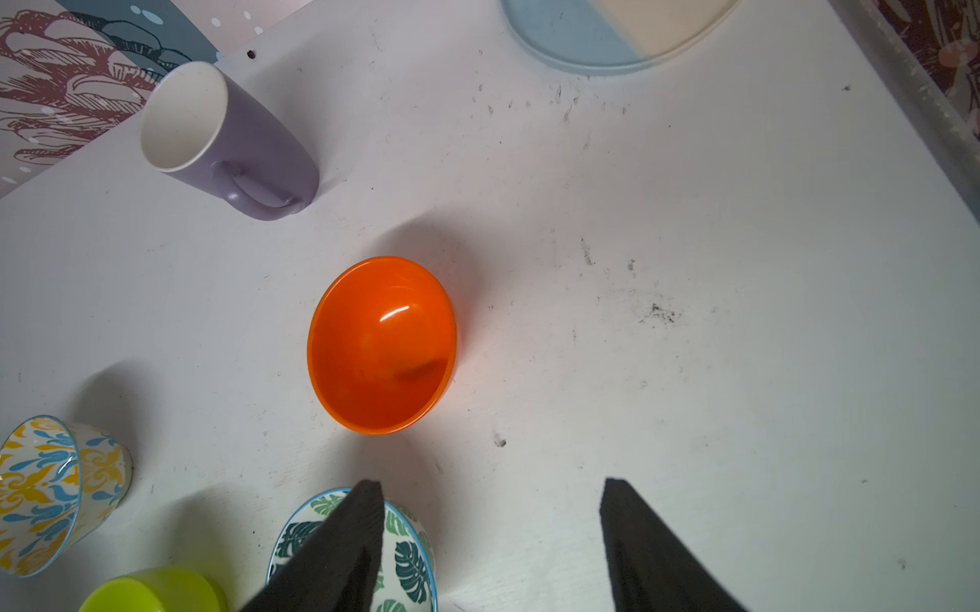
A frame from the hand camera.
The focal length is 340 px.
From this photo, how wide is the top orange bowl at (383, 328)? The span of the top orange bowl at (383, 328) from edge to edge is 10.5 centimetres.
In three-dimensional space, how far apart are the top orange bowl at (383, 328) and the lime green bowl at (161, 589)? Taking depth into account, the top orange bowl at (383, 328) and the lime green bowl at (161, 589) are 23.3 centimetres apart.
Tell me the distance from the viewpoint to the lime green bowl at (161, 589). The distance between the camera and the lime green bowl at (161, 589) comes out to 24.8 centimetres.
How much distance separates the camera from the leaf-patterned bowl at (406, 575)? The picture puts the leaf-patterned bowl at (406, 575) at a depth of 24.8 centimetres.
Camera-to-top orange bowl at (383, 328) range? From where the picture was taken, the top orange bowl at (383, 328) is about 27.5 centimetres away.
